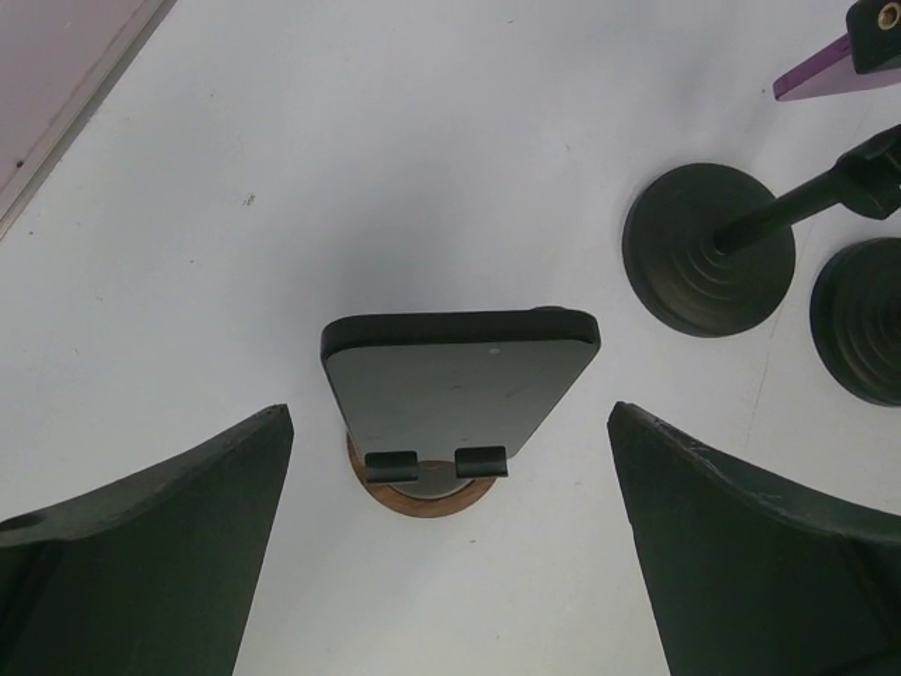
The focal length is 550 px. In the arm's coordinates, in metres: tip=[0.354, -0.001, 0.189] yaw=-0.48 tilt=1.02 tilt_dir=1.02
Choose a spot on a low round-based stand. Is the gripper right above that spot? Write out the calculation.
Low round-based stand: pixel (855, 303)
Going straight down, the gripper lands at: (439, 409)
Gap right in the picture: about 0.283 m
Gap up in the picture: about 0.069 m
Picture right, in the arm's axes = (cos(yaw), sin(yaw)) = (cos(-0.48), sin(-0.48)) = (0.887, -0.462)
Picture up, in the arm's axes = (-sin(yaw), cos(yaw)) = (0.462, 0.887)
Move = gap right * picture right + gap up * picture up = 0.283 * (0.887, -0.462) + 0.069 * (0.462, 0.887) = (0.283, -0.070) m
Goal = tip + move = (0.354, -0.001) + (0.283, -0.070) = (0.637, -0.071) m
Distance to move = sqrt(0.283^2 + (-0.070)^2) = 0.292 m
Lined up (within 0.02 m)? 0.292 >= 0.02, so no
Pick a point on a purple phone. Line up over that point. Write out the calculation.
Purple phone: pixel (827, 73)
Going straight down, the gripper lands at: (439, 409)
Gap right in the picture: about 0.161 m
Gap up in the picture: about 0.135 m
Picture right, in the arm's axes = (cos(yaw), sin(yaw)) = (cos(-0.48), sin(-0.48)) = (0.887, -0.462)
Picture up, in the arm's axes = (-sin(yaw), cos(yaw)) = (0.462, 0.887)
Move = gap right * picture right + gap up * picture up = 0.161 * (0.887, -0.462) + 0.135 * (0.462, 0.887) = (0.205, 0.045) m
Goal = tip + move = (0.354, -0.001) + (0.205, 0.045) = (0.559, 0.044) m
Distance to move = sqrt(0.205^2 + 0.045^2) = 0.210 m
Lined up already (within 0.02 m)? 0.210 >= 0.02, so no
